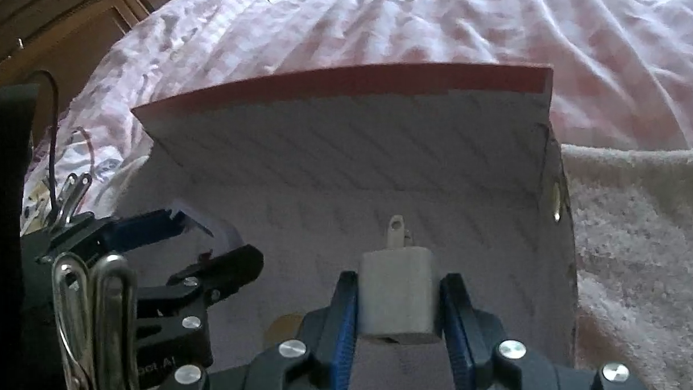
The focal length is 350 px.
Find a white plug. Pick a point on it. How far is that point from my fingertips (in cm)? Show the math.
Where the fingertips would meet: pixel (399, 290), depth ≈ 12.9 cm
White plug: pixel (397, 280), depth ≈ 10.2 cm
Forward = object depth - fingertip depth = 10.2 - 12.9 = -2.7 cm
Right of the fingertips ≈ -0.1 cm
Down from the fingertips ≈ -1.0 cm
Total distance = √(forward² + right² + down²) = √((-2.7)² + (-0.1)² + (-1.0)²) = 2.9 cm
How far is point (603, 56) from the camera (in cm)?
24.2
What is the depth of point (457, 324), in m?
0.09
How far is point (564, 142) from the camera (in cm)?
20.7
